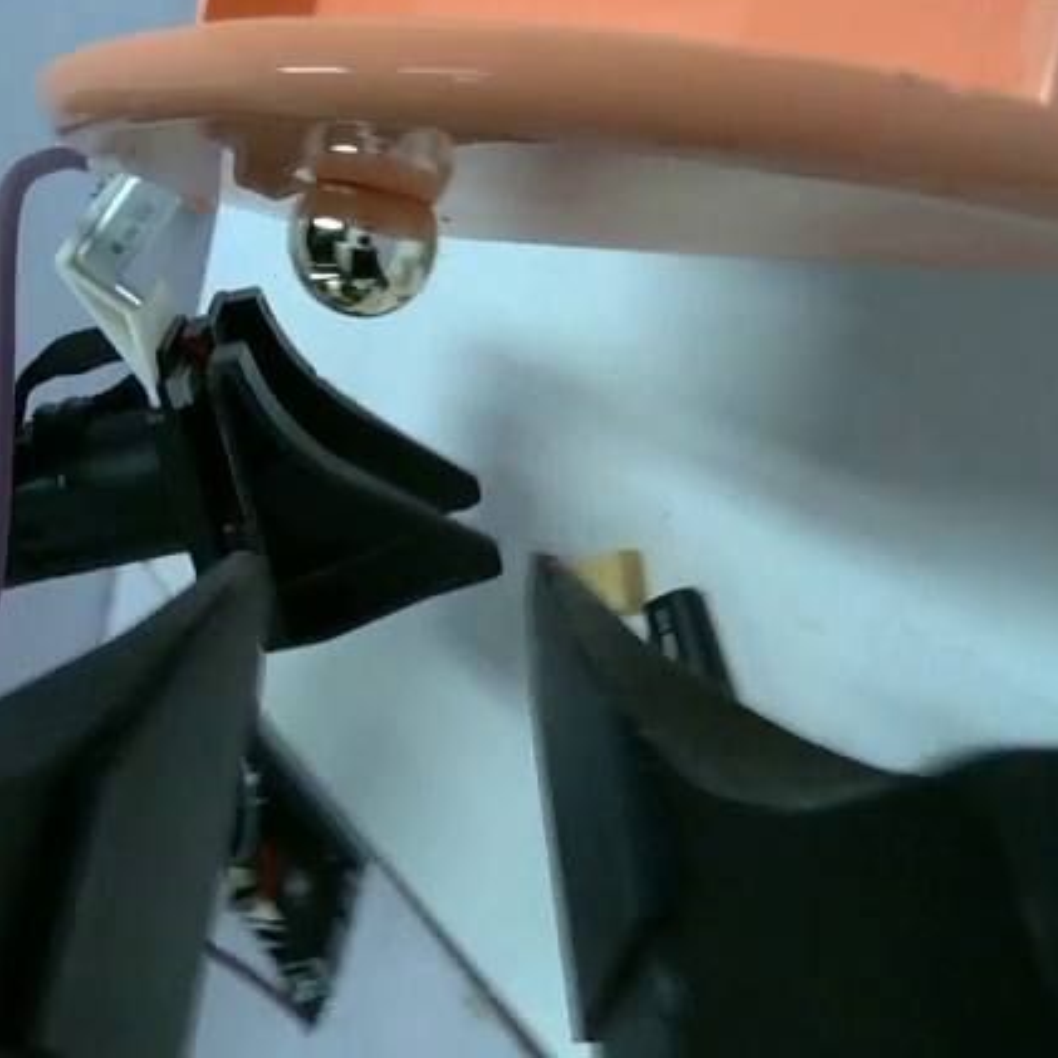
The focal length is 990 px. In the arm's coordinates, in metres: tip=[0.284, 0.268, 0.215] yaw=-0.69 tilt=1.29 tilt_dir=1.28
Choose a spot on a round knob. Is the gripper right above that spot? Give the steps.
Round knob: at (363, 242)
Where the gripper would land: (1007, 622)
Gap right in the picture ~ 0.009 m (measured parallel to the ground, though from here the point appears left of the landing spot)
Gap up in the picture ~ 0.047 m
Picture right, in the arm's axes = (cos(yaw), sin(yaw)) = (cos(-0.69), sin(-0.69)) = (0.771, -0.637)
Picture up, in the arm's axes = (-sin(yaw), cos(yaw)) = (0.637, 0.771)
Move = gap right * picture right + gap up * picture up = 0.009 * (0.771, -0.637) + 0.047 * (0.637, 0.771) = (0.037, 0.031) m
Goal = tip + move = (0.284, 0.268) + (0.037, 0.031) = (0.321, 0.299) m
Distance to move = sqrt(0.037**2 + 0.031**2) = 0.048 m
Lined up (within 0.02 m)? 0.048 >= 0.02, so no
